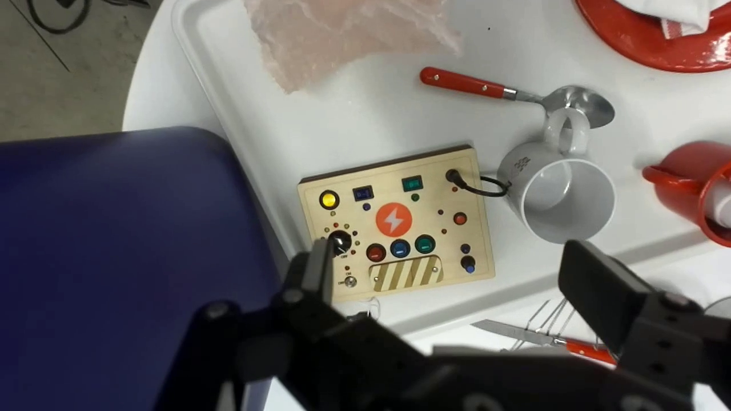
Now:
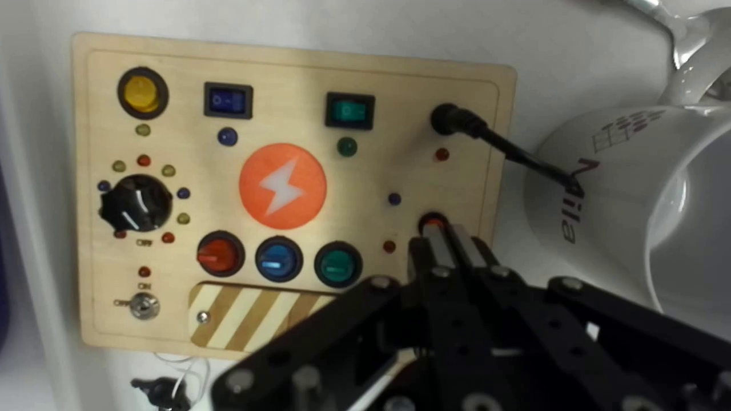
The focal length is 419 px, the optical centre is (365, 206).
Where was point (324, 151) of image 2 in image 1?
[406, 202]
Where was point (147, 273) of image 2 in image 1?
[348, 268]
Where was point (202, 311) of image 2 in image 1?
[375, 277]
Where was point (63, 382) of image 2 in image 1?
hidden
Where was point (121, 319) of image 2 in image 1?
[343, 289]
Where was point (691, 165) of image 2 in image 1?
[568, 159]
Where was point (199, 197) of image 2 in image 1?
[361, 233]
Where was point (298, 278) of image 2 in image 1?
[410, 253]
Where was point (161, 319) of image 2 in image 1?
[358, 285]
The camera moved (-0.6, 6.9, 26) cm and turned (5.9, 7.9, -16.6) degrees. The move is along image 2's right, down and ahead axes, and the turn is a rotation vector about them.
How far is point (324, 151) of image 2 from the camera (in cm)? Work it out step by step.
In image 1: (406, 202)
Lens distortion: small
Corrected for the turn = (406, 202) rotated by (-5.9, -7.9, 16.6) degrees = (342, 248)
Shift in y = 248 − 151 = 97 px
Pixels from centre = 248 − 206 = 42 px
Depth = (focal length × move down − pixels from centre × move ahead) ÷ shift = (419 × 6.9 − 42 × 26) ÷ 97 = (2891.1 − 1092) ÷ 97 = 1799.1 ÷ 97 = 18.5 cm
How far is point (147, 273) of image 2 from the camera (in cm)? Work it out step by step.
In image 1: (348, 268)
Lens distortion: small
Corrected for the turn = (348, 268) rotated by (-5.9, -7.9, 16.6) degrees = (265, 298)
Shift in x = 265 − 147 = 118 px
Pixels from centre = 265 − 365 = -100 px
Depth = (focal length × move right − pixels from centre × move ahead) ÷ shift = (419 × (-0.6) − (-100) × 26) ÷ 118 = (-251.4 − (-2600)) ÷ 118 = 2348.6 ÷ 118 = 19.9 cm
